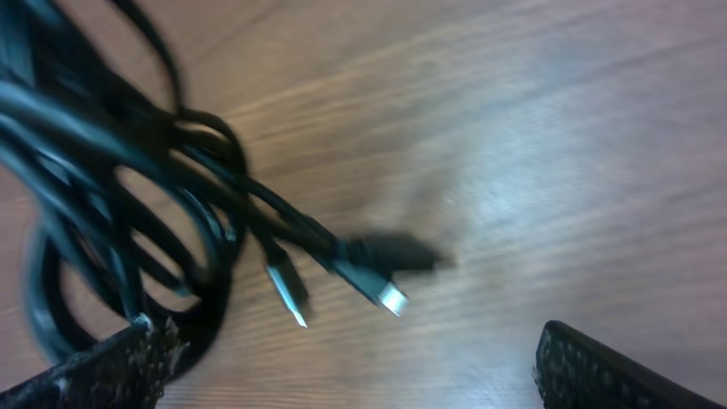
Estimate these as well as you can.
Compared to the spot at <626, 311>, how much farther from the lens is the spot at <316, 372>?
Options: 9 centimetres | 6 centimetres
9 centimetres
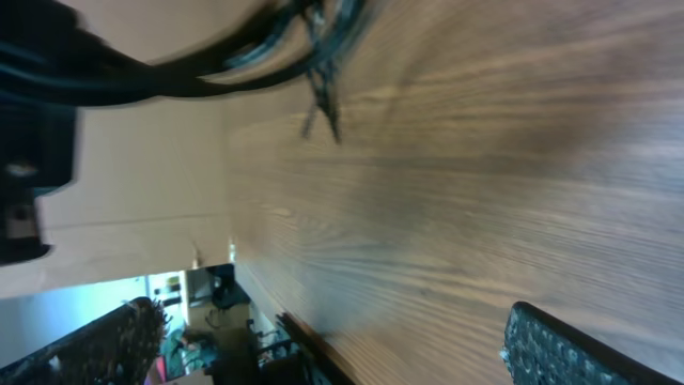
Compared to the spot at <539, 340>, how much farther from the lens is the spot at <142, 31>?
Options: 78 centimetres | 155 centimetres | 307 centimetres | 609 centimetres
78 centimetres
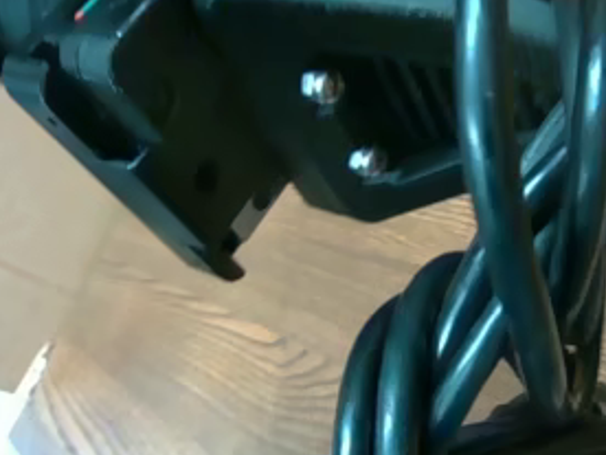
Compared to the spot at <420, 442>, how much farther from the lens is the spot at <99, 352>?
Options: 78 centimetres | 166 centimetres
78 centimetres
